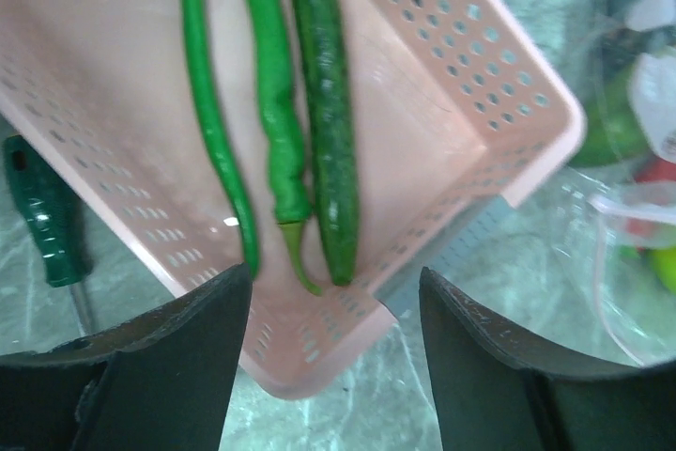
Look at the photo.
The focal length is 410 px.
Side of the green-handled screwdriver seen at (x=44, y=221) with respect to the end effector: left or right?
left
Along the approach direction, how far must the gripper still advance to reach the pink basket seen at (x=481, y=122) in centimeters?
14.8
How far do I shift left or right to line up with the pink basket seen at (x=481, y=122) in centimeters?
9.2 to the right
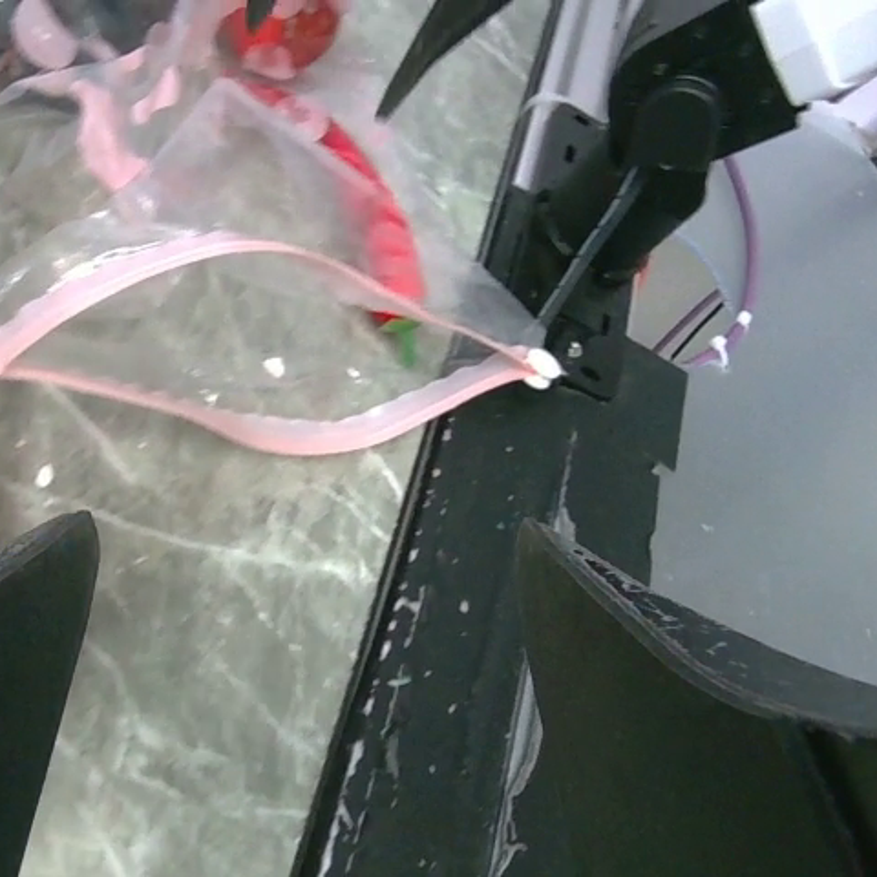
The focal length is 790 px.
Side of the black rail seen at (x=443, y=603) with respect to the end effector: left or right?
right
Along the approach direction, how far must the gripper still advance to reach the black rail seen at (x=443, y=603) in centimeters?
7.3
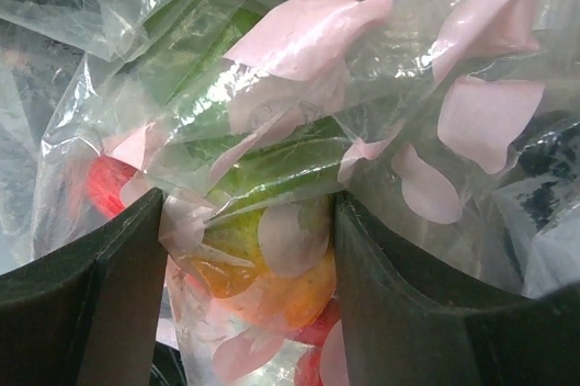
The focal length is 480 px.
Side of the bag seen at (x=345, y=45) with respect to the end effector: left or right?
right
